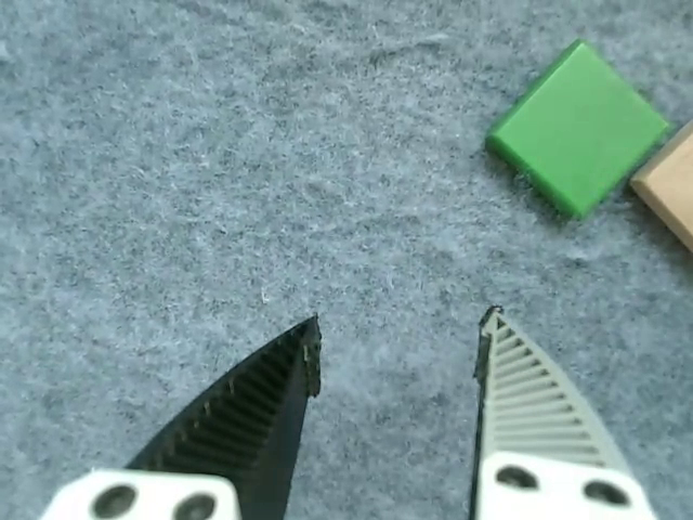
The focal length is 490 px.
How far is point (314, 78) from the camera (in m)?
0.14
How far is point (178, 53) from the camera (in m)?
0.14
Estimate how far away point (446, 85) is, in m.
0.14
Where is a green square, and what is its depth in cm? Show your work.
Pixel: (578, 124)
Edge pixels: (531, 89), (623, 178)
Size in pixels = sqrt((623 - 531)^2 + (178 - 89)^2) = 128 px
Actual size: about 3.5 cm
Depth = focal length * actual size / size in pixels = 490 * 3.5 / 128 = 13.4 cm
